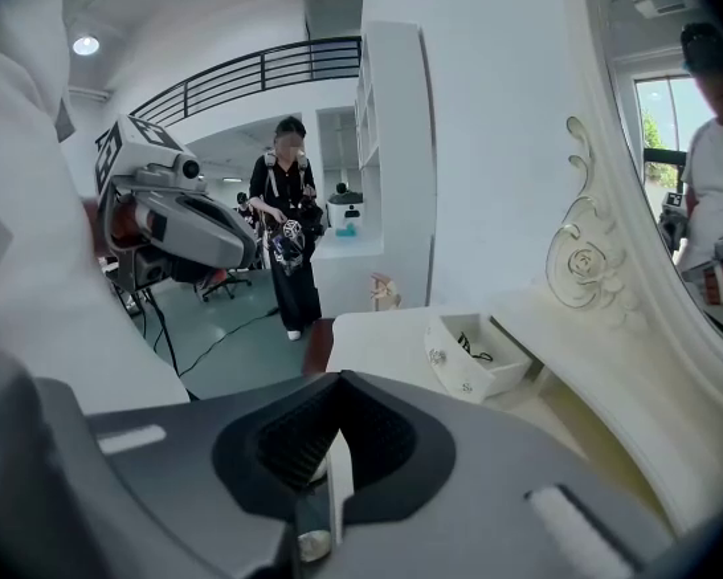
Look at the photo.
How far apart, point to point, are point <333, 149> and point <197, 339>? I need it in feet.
12.2 feet
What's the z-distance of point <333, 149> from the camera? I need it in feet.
10.7 feet
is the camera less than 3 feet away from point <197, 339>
No
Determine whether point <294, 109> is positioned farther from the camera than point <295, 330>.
Yes
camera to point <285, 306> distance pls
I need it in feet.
4.8 feet
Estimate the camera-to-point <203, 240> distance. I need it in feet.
0.4 feet
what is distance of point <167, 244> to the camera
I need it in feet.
0.3 feet
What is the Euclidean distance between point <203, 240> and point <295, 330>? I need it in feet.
5.2 feet
